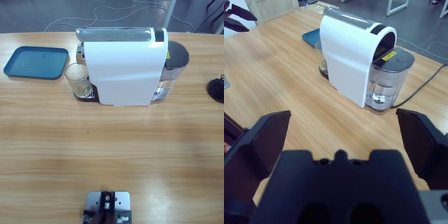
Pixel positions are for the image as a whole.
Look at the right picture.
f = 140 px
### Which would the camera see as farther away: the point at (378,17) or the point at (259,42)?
The point at (378,17) lies farther out.

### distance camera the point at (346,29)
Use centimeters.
About 34.6 cm from the camera.

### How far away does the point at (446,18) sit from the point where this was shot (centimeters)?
Roughly 258.3 cm.

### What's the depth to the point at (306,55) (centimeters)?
It's 67.3 cm away.

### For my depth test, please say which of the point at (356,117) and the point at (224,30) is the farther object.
Farther: the point at (224,30)

